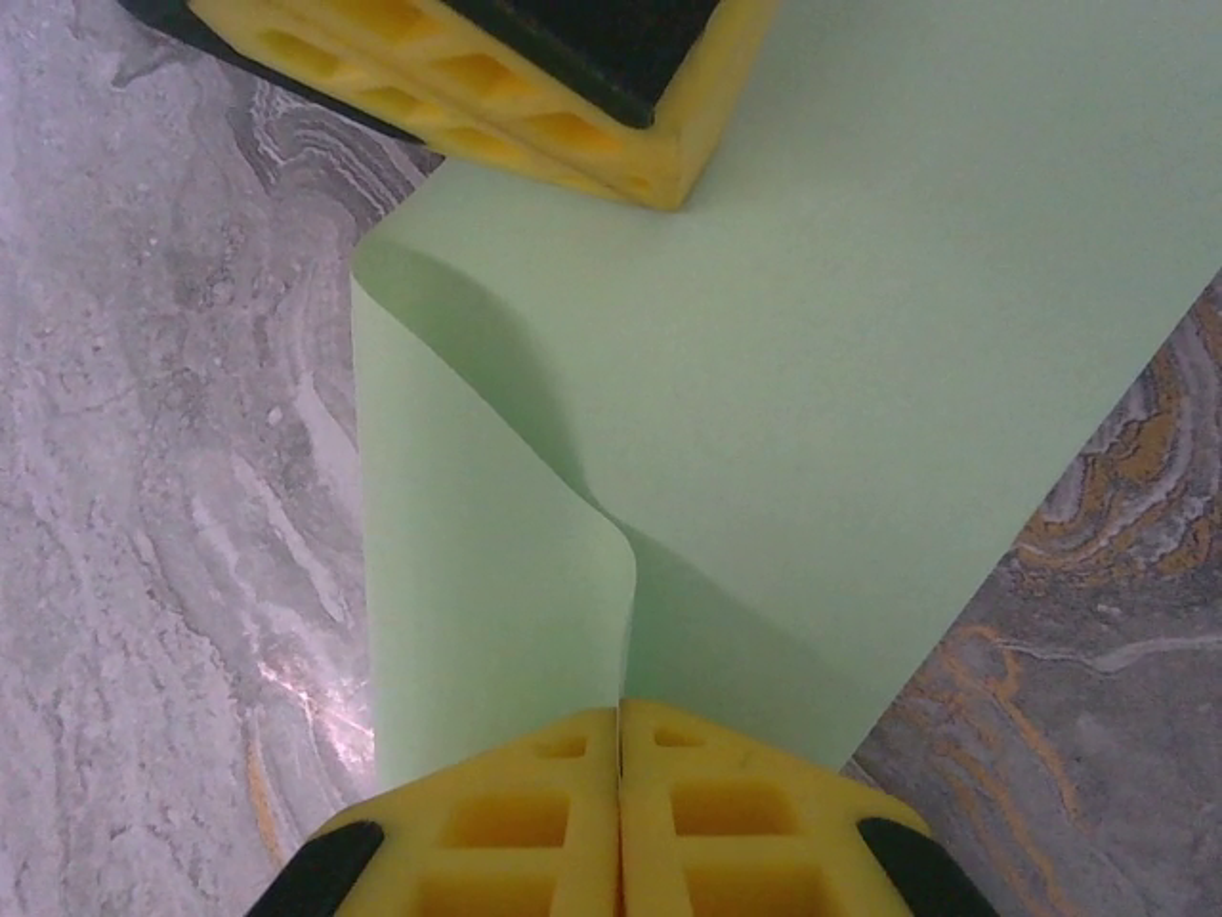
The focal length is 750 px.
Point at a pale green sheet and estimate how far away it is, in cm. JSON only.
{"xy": [821, 381], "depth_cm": 10.1}
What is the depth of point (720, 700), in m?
0.100
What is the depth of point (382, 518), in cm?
11.2
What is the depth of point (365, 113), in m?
0.095
